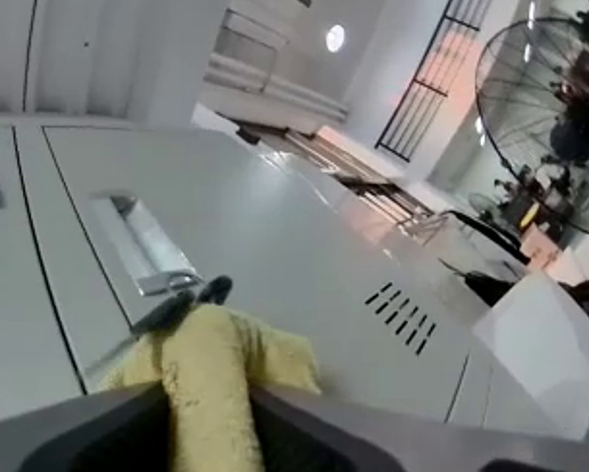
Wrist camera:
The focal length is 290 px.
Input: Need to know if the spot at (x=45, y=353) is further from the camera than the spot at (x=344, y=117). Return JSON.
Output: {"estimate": false}
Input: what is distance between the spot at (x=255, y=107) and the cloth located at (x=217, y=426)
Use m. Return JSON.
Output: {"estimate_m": 4.88}
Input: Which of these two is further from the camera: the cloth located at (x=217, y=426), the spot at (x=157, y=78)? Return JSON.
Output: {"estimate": "spot at (x=157, y=78)"}
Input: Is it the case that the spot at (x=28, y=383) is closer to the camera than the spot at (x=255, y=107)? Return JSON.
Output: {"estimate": true}
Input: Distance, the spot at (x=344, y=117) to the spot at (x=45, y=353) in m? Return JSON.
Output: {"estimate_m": 6.97}
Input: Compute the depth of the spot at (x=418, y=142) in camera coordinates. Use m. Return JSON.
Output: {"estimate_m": 5.83}
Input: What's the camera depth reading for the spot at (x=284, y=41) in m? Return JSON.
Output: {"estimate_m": 4.51}
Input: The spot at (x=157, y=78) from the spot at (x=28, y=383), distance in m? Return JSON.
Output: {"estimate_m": 1.27}
